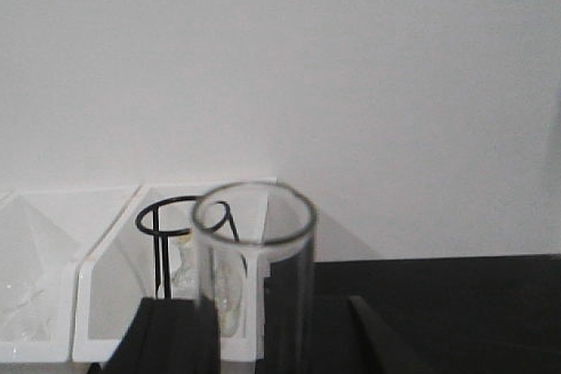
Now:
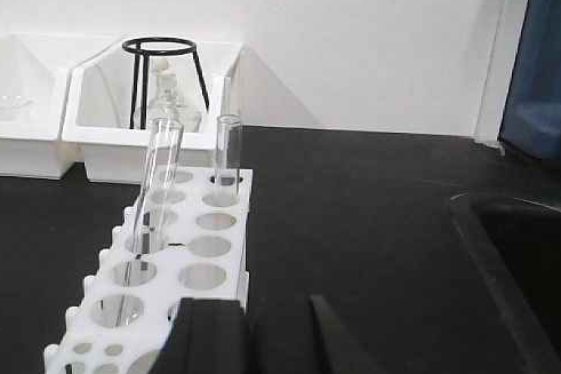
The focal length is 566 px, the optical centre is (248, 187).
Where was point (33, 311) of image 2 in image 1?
out of view
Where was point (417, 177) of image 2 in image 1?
[514, 342]
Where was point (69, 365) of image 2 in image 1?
out of view
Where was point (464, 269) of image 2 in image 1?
out of view
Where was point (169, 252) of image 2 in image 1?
out of view
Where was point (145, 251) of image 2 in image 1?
out of view
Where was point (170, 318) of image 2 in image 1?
out of view
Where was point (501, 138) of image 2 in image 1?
out of view
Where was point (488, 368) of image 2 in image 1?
out of view
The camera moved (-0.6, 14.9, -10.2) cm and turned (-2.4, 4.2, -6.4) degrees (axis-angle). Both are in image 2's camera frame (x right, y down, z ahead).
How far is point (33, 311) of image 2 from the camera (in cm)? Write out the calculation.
Same point in image 1: out of view, so can't triangulate
Depth by eye ≈ 40.0 cm
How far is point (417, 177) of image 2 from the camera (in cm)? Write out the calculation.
Same point in image 1: (514, 342)
Lens distortion: small
With the camera's turn undone = (514, 342) rotated by (2.4, -4.2, 6.4) degrees = (446, 338)
Parallax in y = 338 − 177 = 161 px
Pixels from centre = 338 − 187 = 151 px
Depth = (focal length × move down − pixels from centre × move ahead) / parallax = (566 × 14.9 − 151 × (-10.2)) / 161 = (8433.4 − (-1540.2)) / 161 = 9973.6 / 161 = 61.9 cm
